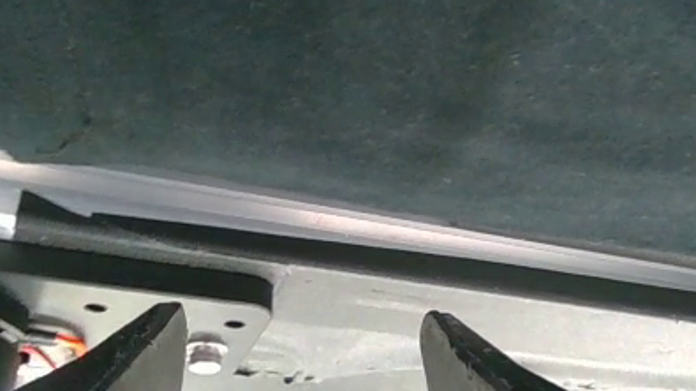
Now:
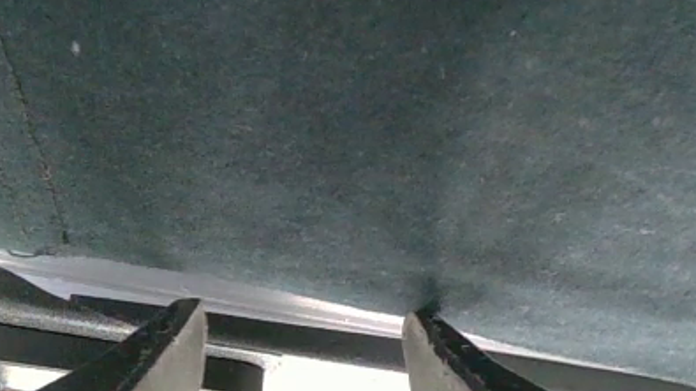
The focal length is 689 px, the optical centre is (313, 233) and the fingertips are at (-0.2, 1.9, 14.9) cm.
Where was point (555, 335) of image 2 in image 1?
[537, 208]
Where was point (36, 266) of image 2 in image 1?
[60, 176]
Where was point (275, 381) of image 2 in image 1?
[285, 294]
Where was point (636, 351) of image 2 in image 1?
[612, 220]
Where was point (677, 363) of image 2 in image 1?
[651, 230]
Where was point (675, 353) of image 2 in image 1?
[648, 218]
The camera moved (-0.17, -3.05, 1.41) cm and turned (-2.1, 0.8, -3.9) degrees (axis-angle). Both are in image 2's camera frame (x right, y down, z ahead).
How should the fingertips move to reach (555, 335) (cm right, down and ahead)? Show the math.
In image 1: (537, 208)
Lens distortion: small
With the camera's turn undone = (537, 208) rotated by (2.1, -0.8, 3.9) degrees = (529, 198)
Shift in y = 198 - 335 = -137 px
Pixels from centre = 198 - 233 = -35 px
Depth = (focal length * move down - pixels from centre * move ahead) / shift = (689 * (-3.05) - (-35) * 1.41) / (-137) = (-2101.45 - (-49.35)) / (-137) = -2052.1 / (-137) = 15.0 cm
Right of the camera = (x - centre x) * depth / focal length = (555 - 313) * 15.0 / 689 = 5.3 cm
Down from the camera = (y - centre y) * depth / focal length = (335 - 233) * 15.0 / 689 = 2.2 cm
Offset = (right, down, depth) - fingertips = (5.3, 2.2, 15.0) - (-0.2, 1.9, 14.9) = (5.5, 0.3, 0.1) cm
Is that point where the fingertips would close? no
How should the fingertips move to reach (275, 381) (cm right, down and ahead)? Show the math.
In image 1: (285, 294)
Lens distortion: small
With the camera's turn undone = (285, 294) rotated by (2.1, -0.8, 3.9) degrees = (272, 266)
Shift in y = 266 - 381 = -115 px
Pixels from centre = 266 - 233 = 33 px
Depth = (focal length * move down - pixels from centre * move ahead) / shift = (689 * (-3.05) - 33 * 1.41) / (-115) = (-2101.45 - 46.53) / (-115) = -2147.98 / (-115) = 18.7 cm
Right of the camera = (x - centre x) * depth / focal length = (275 - 313) * 18.7 / 689 = -1.0 cm
Down from the camera = (y - centre y) * depth / focal length = (381 - 233) * 18.7 / 689 = 4.0 cm
Offset = (right, down, depth) - fingertips = (-1.0, 4.0, 18.7) - (-0.2, 1.9, 14.9) = (-0.8, 2.1, 3.8) cm
Is that point where the fingertips would close? no
